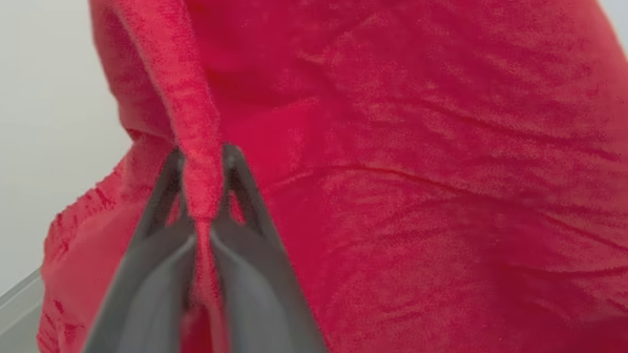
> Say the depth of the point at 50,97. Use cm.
About 70 cm
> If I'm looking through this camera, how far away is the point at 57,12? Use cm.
About 67 cm
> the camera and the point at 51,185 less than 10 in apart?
No
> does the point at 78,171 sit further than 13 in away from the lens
Yes
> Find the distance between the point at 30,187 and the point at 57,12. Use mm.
About 269 mm
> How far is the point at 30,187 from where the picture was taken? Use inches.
About 28 in
